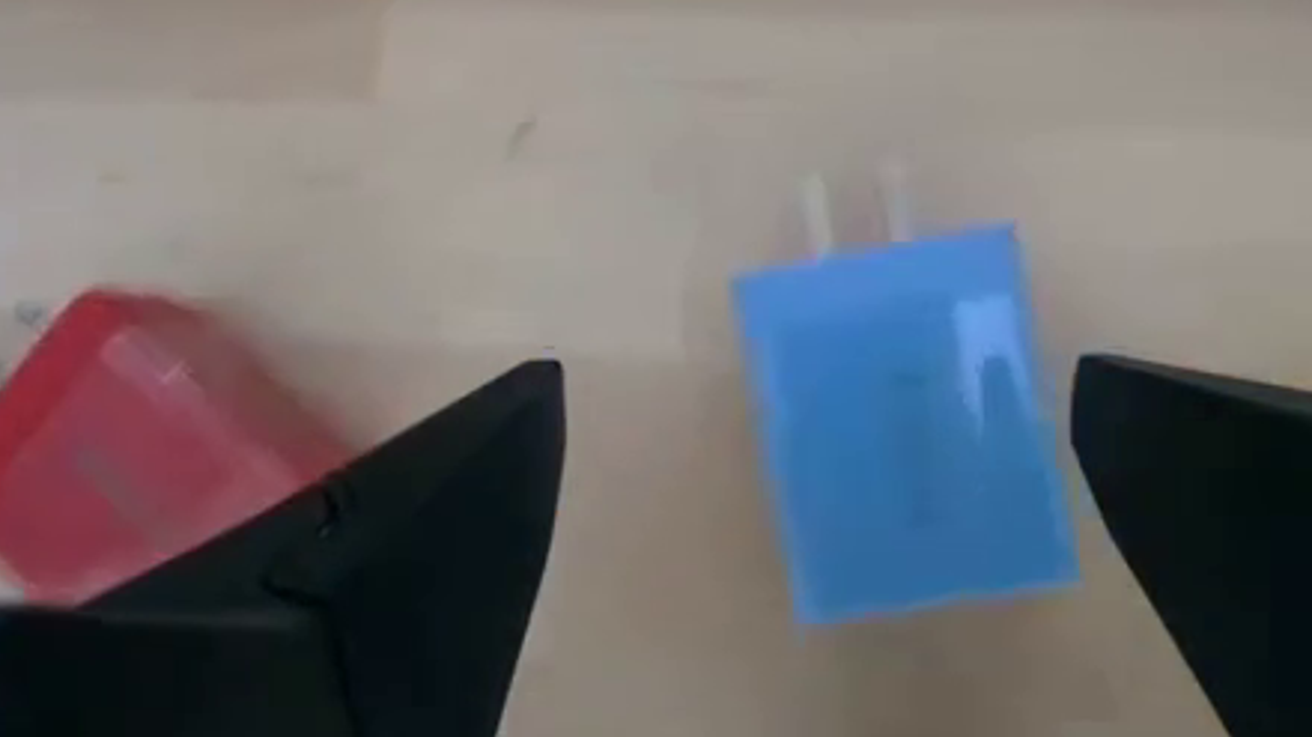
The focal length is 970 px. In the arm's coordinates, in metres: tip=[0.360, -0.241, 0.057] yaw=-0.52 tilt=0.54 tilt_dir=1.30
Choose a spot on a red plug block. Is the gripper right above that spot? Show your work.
Red plug block: at (138, 440)
Spot straight below the gripper: (847, 400)
Error right in the image ≈ -0.118 m
Error up in the image ≈ -0.007 m
Image right, in the arm's axes = (cos(yaw), sin(yaw)) = (cos(-0.52), sin(-0.52)) = (0.868, -0.497)
Image up, in the arm's axes = (-sin(yaw), cos(yaw)) = (0.497, 0.868)
Move = error right × image right + error up × image up = -0.118 × (0.868, -0.497) + (-0.007) × (0.497, 0.868) = (-0.106, 0.053) m
Goal = tip + move = (0.360, -0.241) + (-0.106, 0.053) = (0.254, -0.188) m
Distance to move = √((-0.106)² + 0.053²) = 0.119 m
Lined up (within 0.02 m)? 0.119 ≥ 0.02, so no
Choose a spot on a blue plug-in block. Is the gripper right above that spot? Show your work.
Blue plug-in block: at (887, 335)
Spot straight below the gripper: (847, 400)
Error right in the image ≈ 0.007 m
Error up in the image ≈ 0.011 m
Image right, in the arm's axes = (cos(yaw), sin(yaw)) = (cos(-0.52), sin(-0.52)) = (0.868, -0.497)
Image up, in the arm's axes = (-sin(yaw), cos(yaw)) = (0.497, 0.868)
Move = error right × image right + error up × image up = 0.007 × (0.868, -0.497) + 0.011 × (0.497, 0.868) = (0.012, 0.006) m
Goal = tip + move = (0.360, -0.241) + (0.012, 0.006) = (0.372, -0.235) m
Distance to move = √(0.012² + 0.006²) = 0.013 m
Lined up (within 0.02 m)? 0.013 < 0.02, so yes
